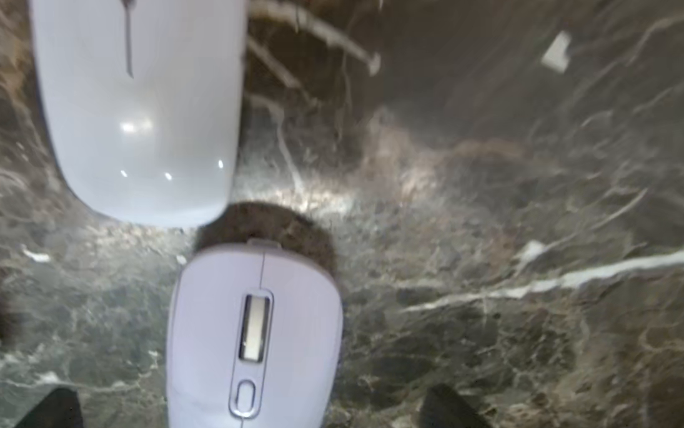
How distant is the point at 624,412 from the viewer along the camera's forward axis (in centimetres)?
20.1

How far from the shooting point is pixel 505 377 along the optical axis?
0.620ft

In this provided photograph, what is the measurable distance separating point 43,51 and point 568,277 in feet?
0.596

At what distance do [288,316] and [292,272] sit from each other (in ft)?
0.042

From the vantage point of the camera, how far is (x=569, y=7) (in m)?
0.129

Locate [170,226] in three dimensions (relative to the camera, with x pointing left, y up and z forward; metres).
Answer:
(0.057, -0.004, 0.132)

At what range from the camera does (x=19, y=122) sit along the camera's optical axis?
122 mm

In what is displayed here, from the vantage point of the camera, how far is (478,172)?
14.9 cm

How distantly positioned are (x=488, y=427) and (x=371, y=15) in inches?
3.86

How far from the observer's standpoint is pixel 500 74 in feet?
0.444

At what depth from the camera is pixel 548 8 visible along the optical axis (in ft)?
0.423

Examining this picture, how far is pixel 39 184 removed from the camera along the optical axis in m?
0.133

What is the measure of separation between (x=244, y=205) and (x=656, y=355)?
160 mm

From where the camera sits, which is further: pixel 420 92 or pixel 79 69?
pixel 420 92

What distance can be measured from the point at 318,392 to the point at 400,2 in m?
0.116

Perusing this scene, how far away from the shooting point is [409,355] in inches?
7.12

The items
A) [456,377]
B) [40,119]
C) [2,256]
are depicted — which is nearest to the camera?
[40,119]

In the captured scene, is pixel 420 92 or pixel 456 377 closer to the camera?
pixel 420 92

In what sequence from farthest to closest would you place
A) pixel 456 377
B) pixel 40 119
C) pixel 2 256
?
pixel 456 377, pixel 2 256, pixel 40 119

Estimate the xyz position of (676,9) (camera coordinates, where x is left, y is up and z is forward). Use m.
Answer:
(-0.089, 0.053, 0.133)

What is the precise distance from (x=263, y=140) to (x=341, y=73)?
3.2cm

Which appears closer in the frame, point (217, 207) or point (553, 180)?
point (217, 207)

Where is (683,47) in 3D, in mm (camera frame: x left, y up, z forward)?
(-93, 45, 138)
